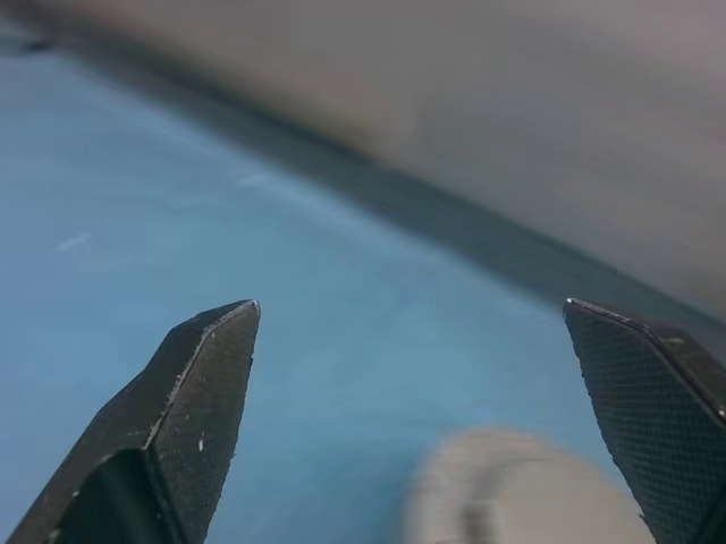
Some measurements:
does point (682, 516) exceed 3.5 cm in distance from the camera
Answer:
yep
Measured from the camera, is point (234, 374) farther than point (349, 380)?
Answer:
nope
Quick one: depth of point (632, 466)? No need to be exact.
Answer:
roughly 8 cm
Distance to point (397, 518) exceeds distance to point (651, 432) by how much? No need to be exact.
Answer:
roughly 9 cm
